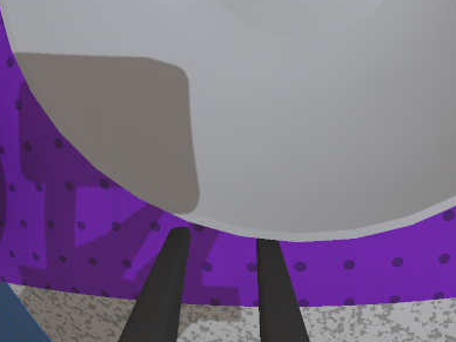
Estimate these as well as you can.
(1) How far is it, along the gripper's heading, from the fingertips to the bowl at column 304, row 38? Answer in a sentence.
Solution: Depth-wise, along the approach, the bowl at column 304, row 38 lies in front of the fingers by 48 mm.
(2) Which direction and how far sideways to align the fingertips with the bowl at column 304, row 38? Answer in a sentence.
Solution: Compared with the fingertips, the bowl at column 304, row 38 sits off to the side by 31 mm to the right.
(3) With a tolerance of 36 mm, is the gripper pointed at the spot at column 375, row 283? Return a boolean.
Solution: false
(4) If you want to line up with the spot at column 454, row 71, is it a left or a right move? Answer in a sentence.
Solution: To grasp the spot at column 454, row 71, the jaws have to slide right.
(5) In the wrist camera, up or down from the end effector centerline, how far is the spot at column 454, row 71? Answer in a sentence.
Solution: Aligning the fingers with the spot at column 454, row 71, as seen in the wrist camera, takes a vertical move of 48 mm up.
